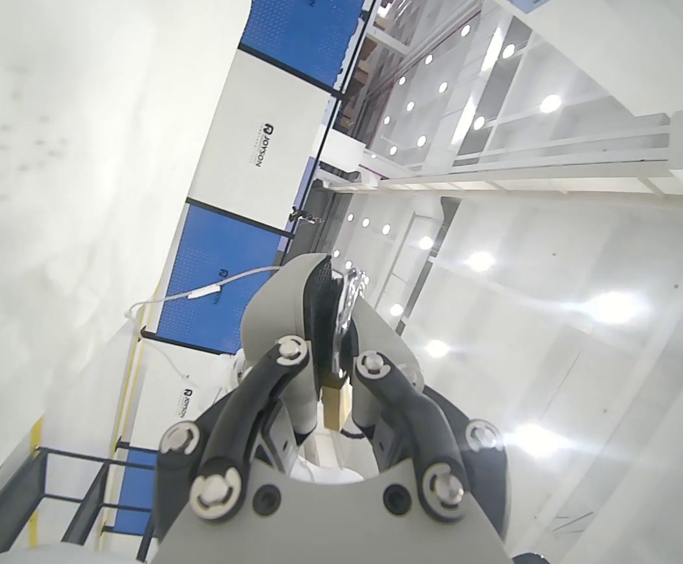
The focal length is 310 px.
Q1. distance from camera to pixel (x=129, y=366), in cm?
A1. About 318.8 cm.

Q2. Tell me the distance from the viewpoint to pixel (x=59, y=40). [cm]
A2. I'd estimate 15.5 cm.

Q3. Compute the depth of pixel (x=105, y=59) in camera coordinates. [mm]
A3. Around 204 mm.

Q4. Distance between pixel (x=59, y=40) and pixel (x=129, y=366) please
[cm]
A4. Around 383.4 cm, point to point.

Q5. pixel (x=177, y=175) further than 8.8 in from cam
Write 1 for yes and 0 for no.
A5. 1

